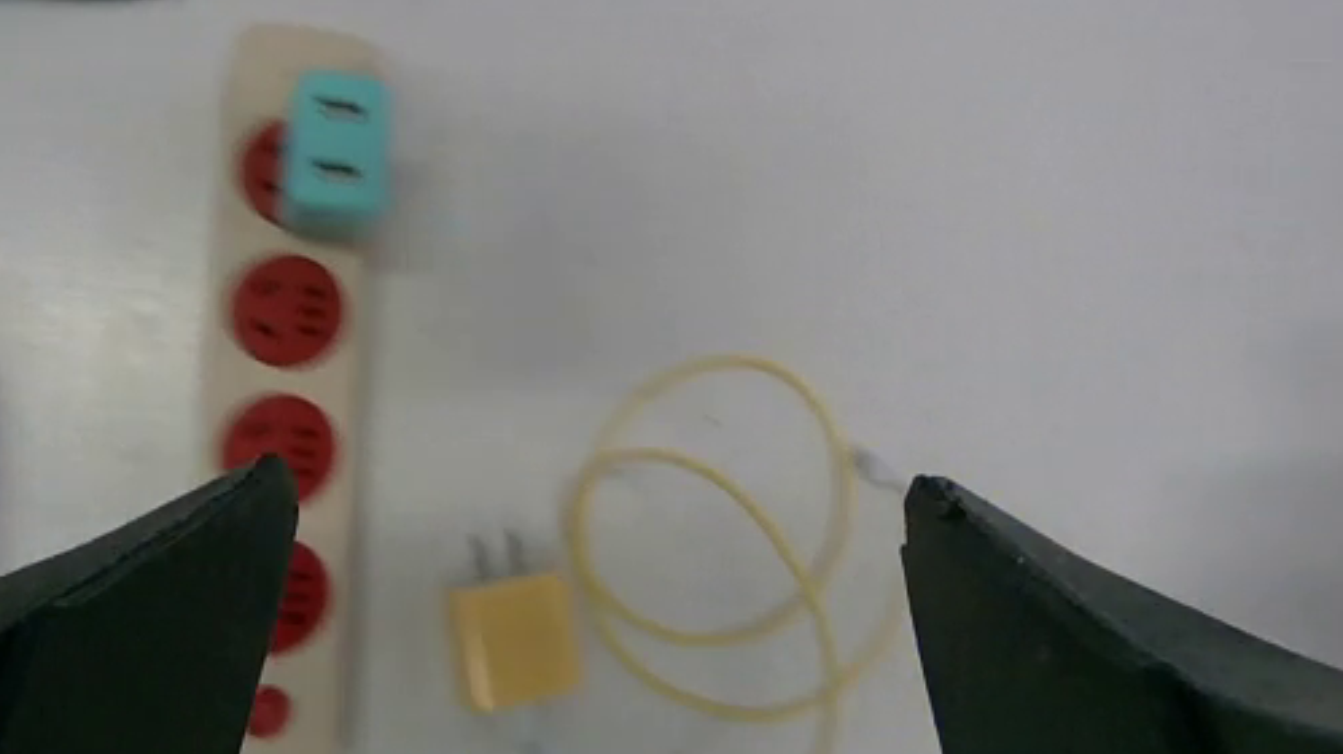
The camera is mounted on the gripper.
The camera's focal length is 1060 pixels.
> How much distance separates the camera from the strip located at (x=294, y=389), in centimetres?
Somewhere near 33.7 cm.
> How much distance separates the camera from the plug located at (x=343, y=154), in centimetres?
Somewhere near 31.6 cm.
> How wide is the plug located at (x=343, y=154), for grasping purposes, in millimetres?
It's about 32 mm across.
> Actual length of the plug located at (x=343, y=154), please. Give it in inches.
Roughly 2.1 in.
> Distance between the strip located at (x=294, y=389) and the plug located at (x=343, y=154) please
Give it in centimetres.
They're about 7.7 cm apart.
